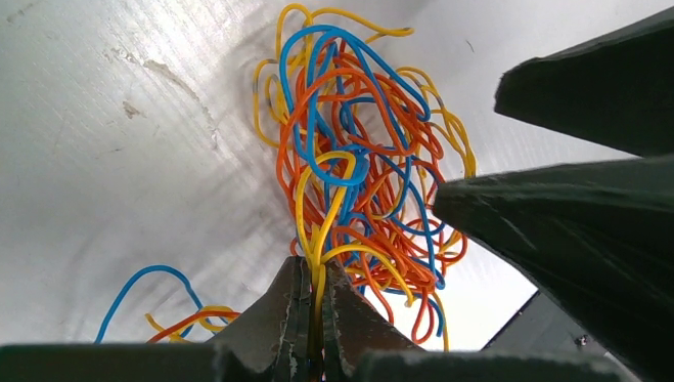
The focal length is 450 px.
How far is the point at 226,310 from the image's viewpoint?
0.550 feet

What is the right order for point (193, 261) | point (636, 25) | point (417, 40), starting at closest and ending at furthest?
1. point (636, 25)
2. point (193, 261)
3. point (417, 40)

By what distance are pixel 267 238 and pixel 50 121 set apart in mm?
84

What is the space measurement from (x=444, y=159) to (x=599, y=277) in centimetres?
10.8

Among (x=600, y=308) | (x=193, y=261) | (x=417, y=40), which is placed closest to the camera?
(x=600, y=308)

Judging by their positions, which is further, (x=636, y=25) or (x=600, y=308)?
(x=636, y=25)

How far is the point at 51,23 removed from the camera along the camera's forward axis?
121 mm

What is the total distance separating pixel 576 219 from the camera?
103 millimetres

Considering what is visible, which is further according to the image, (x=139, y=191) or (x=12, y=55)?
(x=139, y=191)

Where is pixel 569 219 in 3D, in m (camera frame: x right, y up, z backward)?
(0.054, -0.007, -0.104)

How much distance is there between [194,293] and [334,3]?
4.68 inches

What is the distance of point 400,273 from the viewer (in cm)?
17.3

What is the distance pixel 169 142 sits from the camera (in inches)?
5.72

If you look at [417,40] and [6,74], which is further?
[417,40]

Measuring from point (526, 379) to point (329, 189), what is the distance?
134 mm

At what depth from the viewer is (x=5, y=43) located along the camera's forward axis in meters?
0.117

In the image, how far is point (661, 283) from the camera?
0.096m

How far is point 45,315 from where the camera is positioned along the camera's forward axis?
140 millimetres

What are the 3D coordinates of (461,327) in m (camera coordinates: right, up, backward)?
(0.072, -0.080, -0.256)

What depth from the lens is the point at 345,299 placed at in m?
0.100

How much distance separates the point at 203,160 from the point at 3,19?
2.62 inches

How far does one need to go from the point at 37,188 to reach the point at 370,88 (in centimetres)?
11.1

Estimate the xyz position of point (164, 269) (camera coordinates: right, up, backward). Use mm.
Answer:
(-63, -29, -156)
